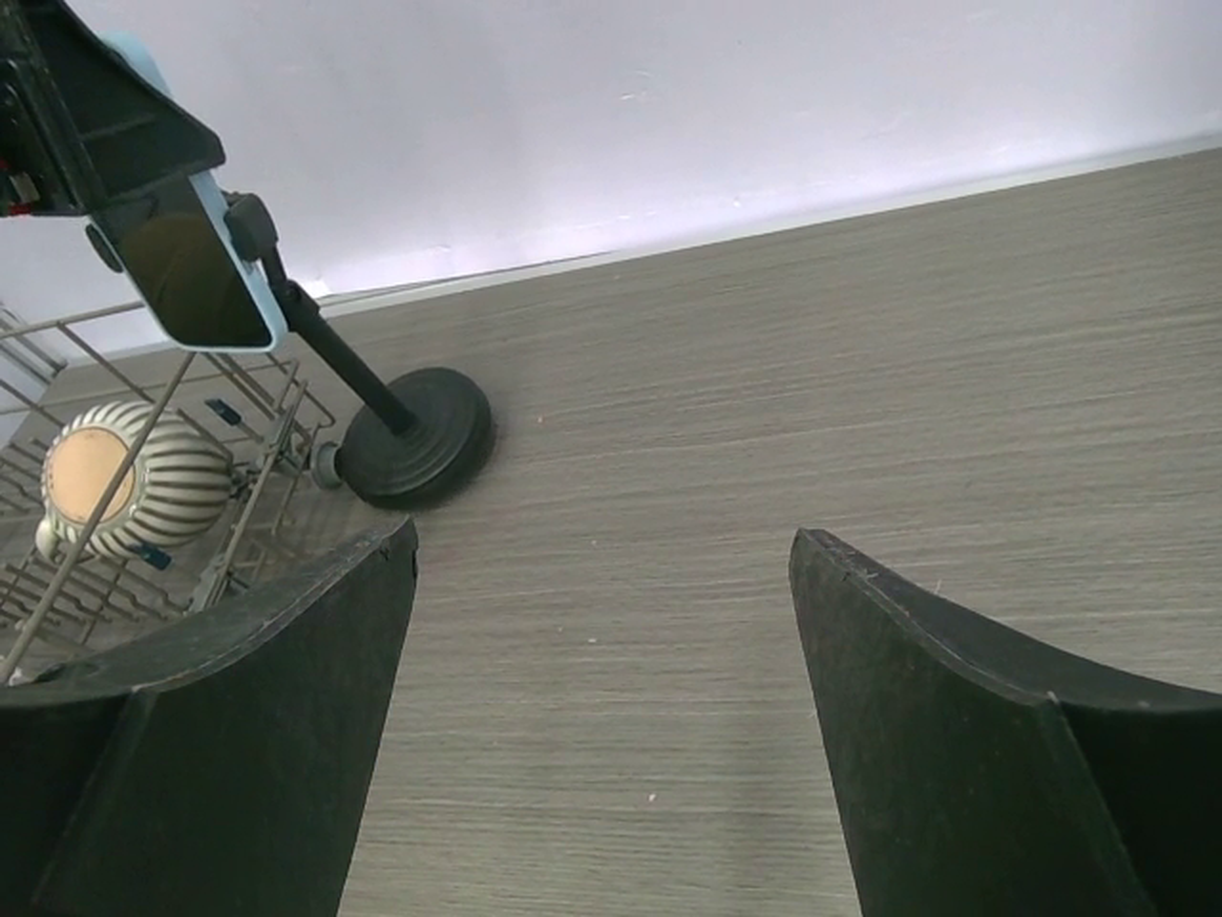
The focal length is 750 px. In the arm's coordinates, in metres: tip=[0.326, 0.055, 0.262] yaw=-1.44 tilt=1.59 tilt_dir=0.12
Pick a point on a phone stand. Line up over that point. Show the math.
Phone stand: at (417, 436)
Going straight down, the gripper lands at: (788, 848)
Error right in the picture: about -0.206 m
Error up in the picture: about 0.261 m
Picture right, in the arm's axes = (cos(yaw), sin(yaw)) = (cos(-1.44), sin(-1.44)) = (0.130, -0.991)
Picture up, in the arm's axes = (-sin(yaw), cos(yaw)) = (0.991, 0.130)
Move = error right * picture right + error up * picture up = -0.206 * (0.130, -0.991) + 0.261 * (0.991, 0.130) = (0.232, 0.238) m
Target = tip + move = (0.326, 0.055) + (0.232, 0.238) = (0.558, 0.293) m
Distance to move = sqrt(0.232^2 + 0.238^2) = 0.332 m
Lined up before moving (within 0.02 m)? 0.332 >= 0.02, so no
